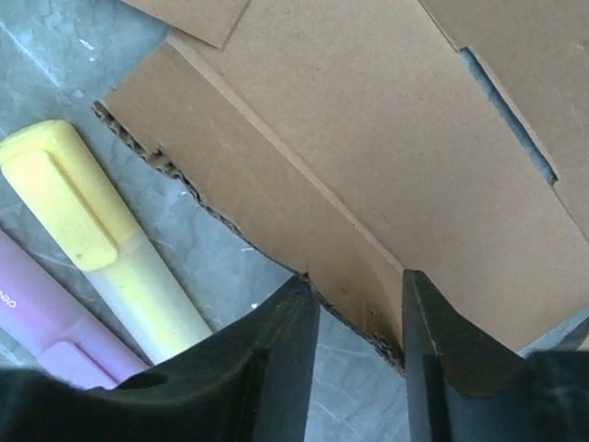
| the yellow highlighter seen at (98, 237) depth value (cm) | 18 |
| point (544, 44) depth value (cm) | 16 |
| point (397, 146) depth value (cm) | 18 |
